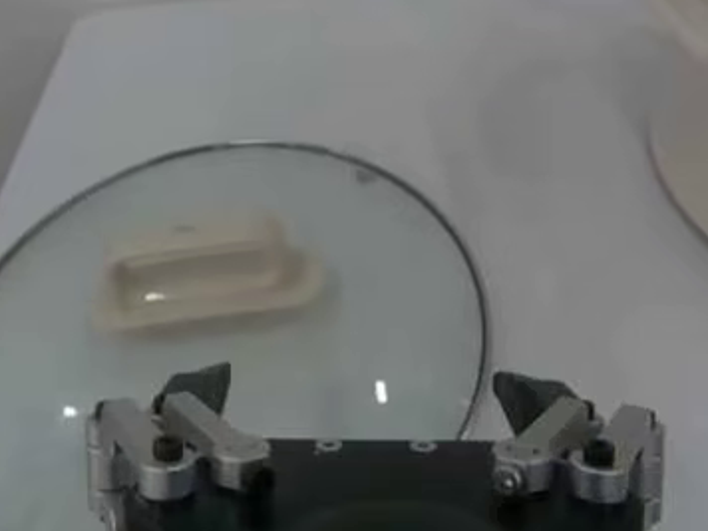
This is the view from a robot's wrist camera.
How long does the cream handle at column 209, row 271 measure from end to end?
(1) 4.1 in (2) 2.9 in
1
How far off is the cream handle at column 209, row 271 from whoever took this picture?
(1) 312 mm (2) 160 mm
1
